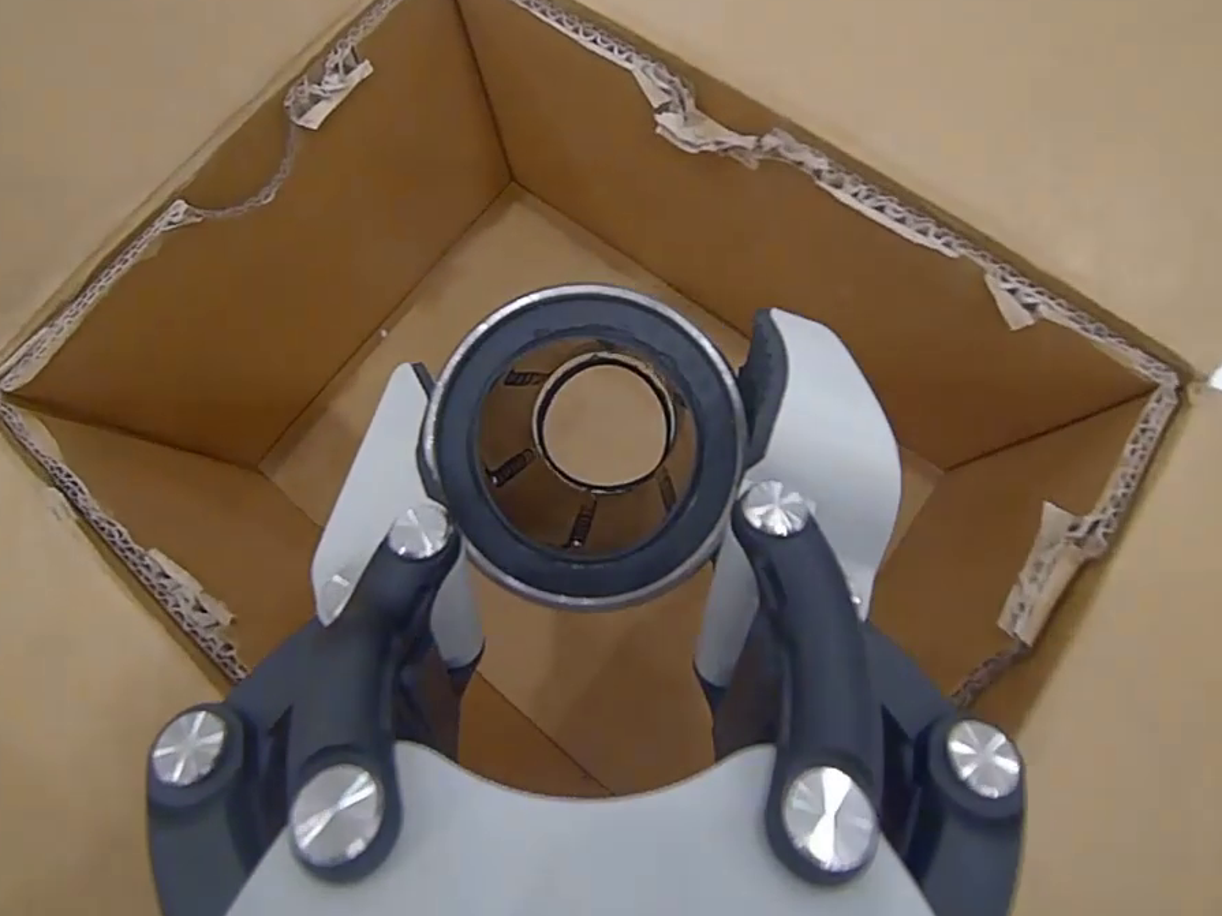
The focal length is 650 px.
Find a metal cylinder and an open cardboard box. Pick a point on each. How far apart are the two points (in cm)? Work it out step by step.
Metal cylinder: at (452, 451), depth ≈ 9.8 cm
Open cardboard box: at (856, 317), depth ≈ 26.4 cm
Gap in the image plane ≈ 12.9 cm
Depth gap = 26.4 − 9.8 = 16.6 cm
Total distance = √(gap in the image plane² + depth gap²) = √(12.9² + 16.6²) = 21.0 cm
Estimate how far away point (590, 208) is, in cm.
35.4
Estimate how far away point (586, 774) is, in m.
0.290
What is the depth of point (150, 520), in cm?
20.8
